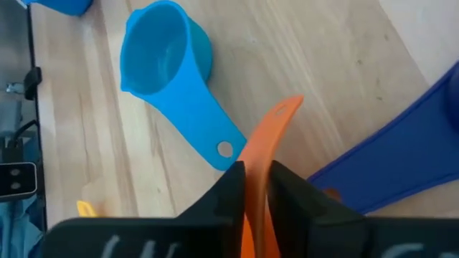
With the camera turned upside down around its lens axis, which side of the light blue cup @ (x=166, y=50) would the orange handle @ (x=260, y=247) be on, left or right?
Options: left | right
=> left
Which side of the frame, left or right, would you cut away to lose the light blue cup @ (x=166, y=50) while keeping the orange handle @ (x=260, y=247)?
Options: right | left
=> left
